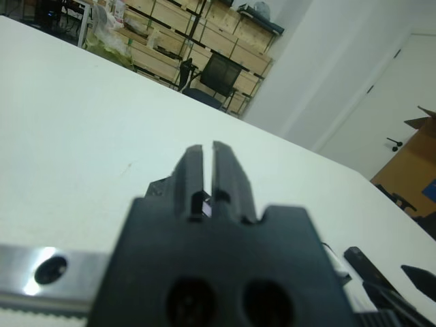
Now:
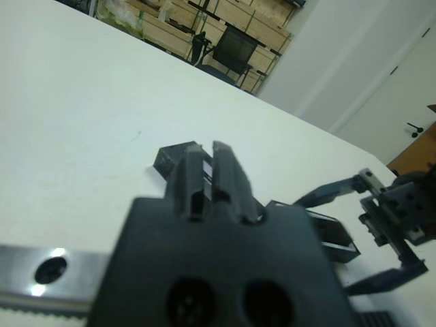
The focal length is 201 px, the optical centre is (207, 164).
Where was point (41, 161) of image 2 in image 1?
[27, 202]
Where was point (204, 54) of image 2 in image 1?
[192, 78]
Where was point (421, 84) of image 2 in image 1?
[396, 101]
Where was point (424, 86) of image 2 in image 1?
[399, 103]
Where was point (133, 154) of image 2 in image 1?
[123, 188]
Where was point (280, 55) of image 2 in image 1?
[263, 78]
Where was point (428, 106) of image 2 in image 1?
[405, 121]
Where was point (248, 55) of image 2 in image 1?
[234, 79]
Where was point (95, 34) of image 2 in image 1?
[84, 65]
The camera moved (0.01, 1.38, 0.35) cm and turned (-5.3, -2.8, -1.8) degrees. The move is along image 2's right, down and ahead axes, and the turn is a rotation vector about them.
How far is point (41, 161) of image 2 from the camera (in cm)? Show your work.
In image 1: (27, 202)
Lens distortion: small
Corrected for the turn = (27, 202) rotated by (5.3, 2.8, 1.8) degrees = (45, 177)
Shift in y = 177 - 161 = 16 px
Pixels from centre = 177 - 164 = 13 px
Depth = (focal length · move down - pixels from centre · move ahead) / shift = (201 · 1.38 - 13 · 0.35) / 16 = (277.38 - 4.55) / 16 = 272.83 / 16 = 17.1 cm
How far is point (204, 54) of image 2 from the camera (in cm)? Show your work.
In image 1: (192, 78)
Lens distortion: small
Corrected for the turn = (192, 78) rotated by (5.3, 2.8, 1.8) degrees = (205, 55)
Shift in x = 205 - 204 = 1 px, too small to triangulate
Estimated depth ≈ 261.8 cm
